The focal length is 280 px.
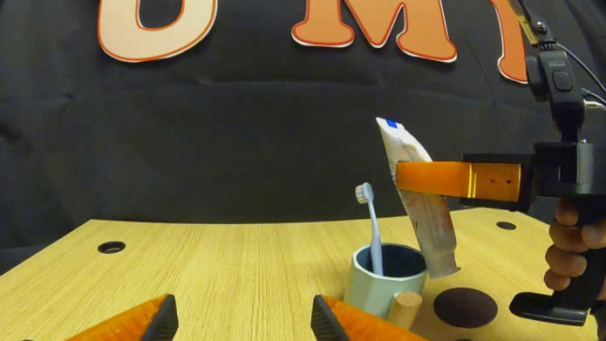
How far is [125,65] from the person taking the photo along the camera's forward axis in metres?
0.439

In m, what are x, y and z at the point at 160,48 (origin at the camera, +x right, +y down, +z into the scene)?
(-0.263, -0.277, 0.443)

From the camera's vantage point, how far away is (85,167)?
0.476 meters

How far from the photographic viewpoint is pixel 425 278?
0.260 meters

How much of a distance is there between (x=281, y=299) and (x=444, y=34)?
2.247ft

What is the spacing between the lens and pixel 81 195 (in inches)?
19.31

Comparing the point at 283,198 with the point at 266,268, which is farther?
the point at 283,198

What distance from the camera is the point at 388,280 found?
0.249 metres

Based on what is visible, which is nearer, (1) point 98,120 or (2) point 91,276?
(2) point 91,276

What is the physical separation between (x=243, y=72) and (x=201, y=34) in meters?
0.122

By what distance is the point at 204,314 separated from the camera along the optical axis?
29.1 centimetres

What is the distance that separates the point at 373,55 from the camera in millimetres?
525

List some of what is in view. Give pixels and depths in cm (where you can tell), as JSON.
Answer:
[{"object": "cup", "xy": [384, 276]}, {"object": "toothbrush", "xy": [372, 229]}, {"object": "bench", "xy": [227, 268], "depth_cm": 41.4}, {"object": "toothpaste", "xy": [422, 199], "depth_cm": 25.1}, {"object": "round dark coaster", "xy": [466, 307]}]

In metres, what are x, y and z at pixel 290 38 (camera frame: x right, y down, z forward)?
(-0.011, -0.290, 0.490)

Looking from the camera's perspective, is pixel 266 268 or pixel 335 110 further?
pixel 335 110

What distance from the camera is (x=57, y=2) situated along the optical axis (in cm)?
33.6

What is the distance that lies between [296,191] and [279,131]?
0.499 ft

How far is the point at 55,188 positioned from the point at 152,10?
50.6cm
